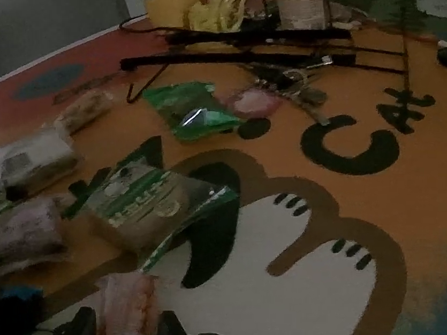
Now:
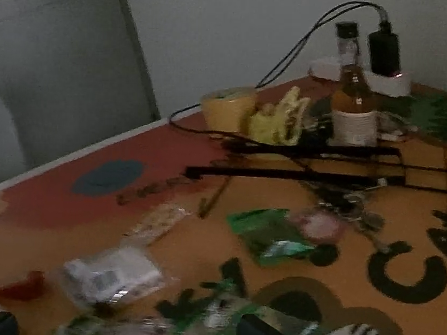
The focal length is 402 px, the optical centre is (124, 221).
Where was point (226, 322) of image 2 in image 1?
[123, 189]
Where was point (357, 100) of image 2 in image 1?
out of view
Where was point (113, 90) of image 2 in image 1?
[87, 16]
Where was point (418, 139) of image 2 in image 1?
[376, 28]
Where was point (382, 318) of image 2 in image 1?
[314, 188]
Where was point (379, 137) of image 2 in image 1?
[329, 24]
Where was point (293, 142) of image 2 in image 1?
[235, 29]
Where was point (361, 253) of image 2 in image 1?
[296, 126]
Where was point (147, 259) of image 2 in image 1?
[64, 142]
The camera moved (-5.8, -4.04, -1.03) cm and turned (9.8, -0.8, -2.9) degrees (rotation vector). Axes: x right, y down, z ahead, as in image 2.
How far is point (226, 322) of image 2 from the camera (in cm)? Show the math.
In image 1: (123, 189)
Lens distortion: too large to triangulate
Depth by eye ≈ 23.2 cm
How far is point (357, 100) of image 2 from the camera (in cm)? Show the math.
In image 1: out of view, so can't triangulate
Depth by eye ≈ 35.6 cm
